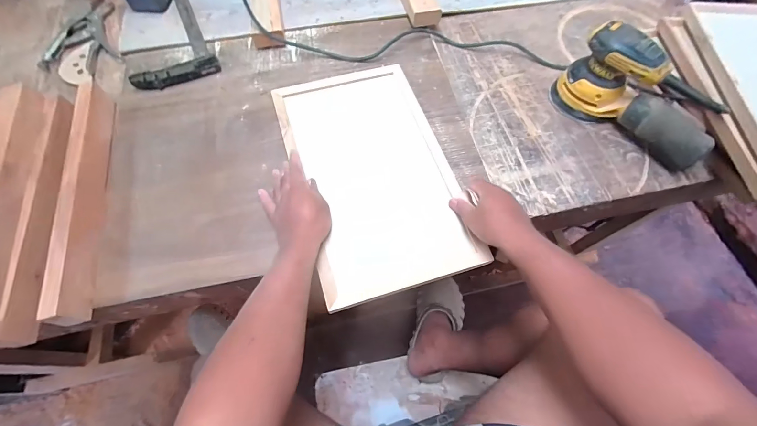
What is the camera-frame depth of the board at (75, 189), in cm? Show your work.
Opposite edges: (101, 89), (63, 325)
True span across the view: about 35.9 cm
Span in the image = sqrt((101 - 63)^2 + (325 - 89)^2) = 239 px
Focal length: about 340 px
Distance from the camera = focal length * true span / span in the image = 340 * 35.9 / 239 = 51.1 cm
